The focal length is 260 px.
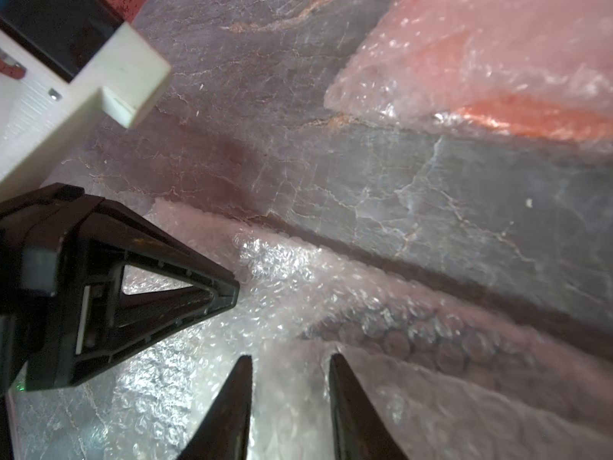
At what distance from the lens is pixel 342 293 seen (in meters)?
0.141

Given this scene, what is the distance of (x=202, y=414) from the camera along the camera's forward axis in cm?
15.2

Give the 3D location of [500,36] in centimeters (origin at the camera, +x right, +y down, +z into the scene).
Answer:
(7.5, -7.1, 10.6)

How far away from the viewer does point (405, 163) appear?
150 mm

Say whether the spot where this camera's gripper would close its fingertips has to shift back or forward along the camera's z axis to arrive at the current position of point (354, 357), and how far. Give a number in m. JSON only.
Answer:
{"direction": "forward", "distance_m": 0.035}

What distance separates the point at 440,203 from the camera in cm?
13.7

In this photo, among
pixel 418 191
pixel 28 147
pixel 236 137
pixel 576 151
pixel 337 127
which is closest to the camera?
pixel 28 147

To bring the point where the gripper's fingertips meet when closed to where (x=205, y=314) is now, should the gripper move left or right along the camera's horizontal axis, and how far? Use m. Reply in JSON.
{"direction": "left", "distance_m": 0.048}

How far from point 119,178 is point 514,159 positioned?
319 millimetres

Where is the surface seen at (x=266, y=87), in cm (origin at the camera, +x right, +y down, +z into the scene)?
(-3.3, -10.9, 20.7)

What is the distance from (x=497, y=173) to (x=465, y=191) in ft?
0.050

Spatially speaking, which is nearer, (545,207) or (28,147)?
(28,147)

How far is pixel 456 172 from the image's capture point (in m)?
0.139

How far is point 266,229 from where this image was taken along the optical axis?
0.564ft

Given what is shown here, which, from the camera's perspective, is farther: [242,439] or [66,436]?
[66,436]

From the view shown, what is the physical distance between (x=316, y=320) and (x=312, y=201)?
0.220ft

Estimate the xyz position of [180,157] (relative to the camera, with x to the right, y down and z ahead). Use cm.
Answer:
(-11.6, -6.2, 22.5)

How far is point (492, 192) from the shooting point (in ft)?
0.428

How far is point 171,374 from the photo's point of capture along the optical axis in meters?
0.167

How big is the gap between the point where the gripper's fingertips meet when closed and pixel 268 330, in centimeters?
5.8

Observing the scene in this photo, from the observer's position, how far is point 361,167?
0.159m

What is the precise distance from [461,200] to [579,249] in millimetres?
45

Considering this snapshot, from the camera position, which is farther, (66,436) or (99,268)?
(66,436)

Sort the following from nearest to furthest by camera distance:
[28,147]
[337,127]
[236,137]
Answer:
[28,147]
[337,127]
[236,137]

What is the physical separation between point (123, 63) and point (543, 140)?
16.7 centimetres

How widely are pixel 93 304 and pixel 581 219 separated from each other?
0.205 meters

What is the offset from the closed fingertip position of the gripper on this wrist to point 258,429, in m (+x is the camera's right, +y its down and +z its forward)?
(-0.019, 0.051, 0.043)
